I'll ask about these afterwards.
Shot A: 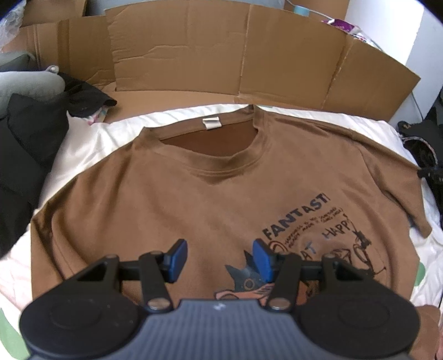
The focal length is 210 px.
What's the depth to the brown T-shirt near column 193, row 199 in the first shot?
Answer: 21.9 centimetres
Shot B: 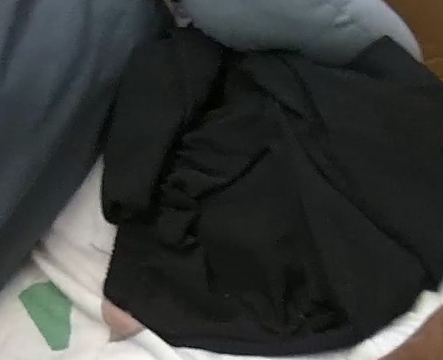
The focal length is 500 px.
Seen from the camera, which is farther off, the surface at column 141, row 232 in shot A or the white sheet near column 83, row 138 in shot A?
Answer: the white sheet near column 83, row 138 in shot A
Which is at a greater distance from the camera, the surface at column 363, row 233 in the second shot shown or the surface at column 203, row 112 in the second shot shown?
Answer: the surface at column 203, row 112 in the second shot shown
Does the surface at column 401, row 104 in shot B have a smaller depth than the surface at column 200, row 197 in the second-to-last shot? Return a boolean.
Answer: false
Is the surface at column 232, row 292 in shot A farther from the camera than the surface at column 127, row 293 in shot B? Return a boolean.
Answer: false
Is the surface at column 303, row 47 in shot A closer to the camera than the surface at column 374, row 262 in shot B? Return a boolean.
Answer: false
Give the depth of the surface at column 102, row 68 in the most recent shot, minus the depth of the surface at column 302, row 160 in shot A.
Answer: 4.5 centimetres
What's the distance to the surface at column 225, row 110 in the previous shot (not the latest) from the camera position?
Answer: 33.0 centimetres
